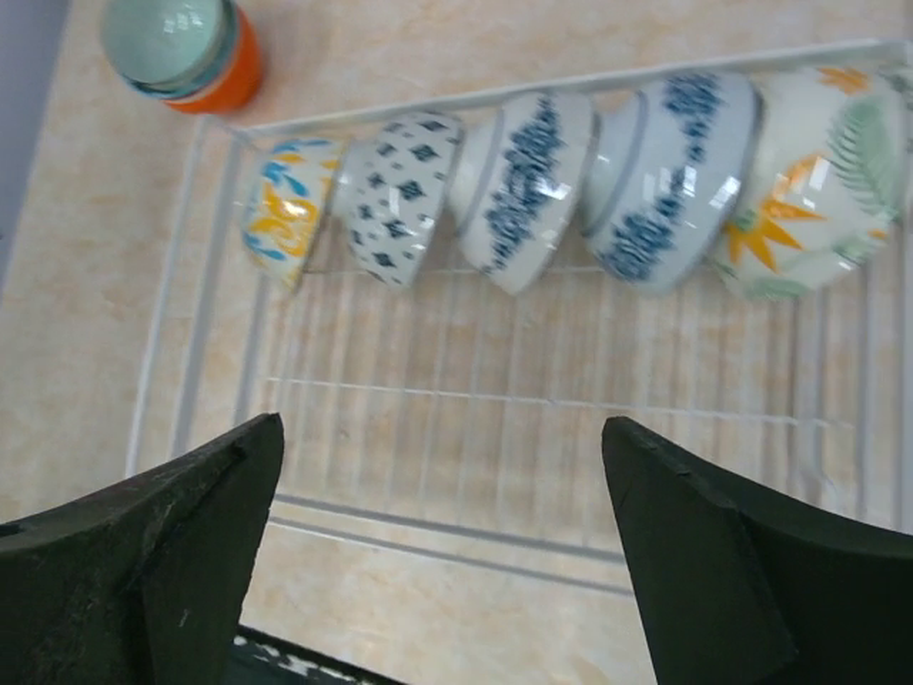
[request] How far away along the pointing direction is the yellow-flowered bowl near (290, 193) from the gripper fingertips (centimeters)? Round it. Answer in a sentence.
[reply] Counting only the direction the gripper points, the yellow-flowered bowl near (290, 193) is ahead of the jaw tips by 21cm.
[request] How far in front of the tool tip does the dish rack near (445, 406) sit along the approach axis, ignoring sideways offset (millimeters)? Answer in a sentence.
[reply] To be level with the dish rack near (445, 406), the gripper must still advance 155mm.
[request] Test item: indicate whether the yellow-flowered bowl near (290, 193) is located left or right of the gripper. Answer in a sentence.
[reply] To reach the yellow-flowered bowl near (290, 193), the hand has to go left.
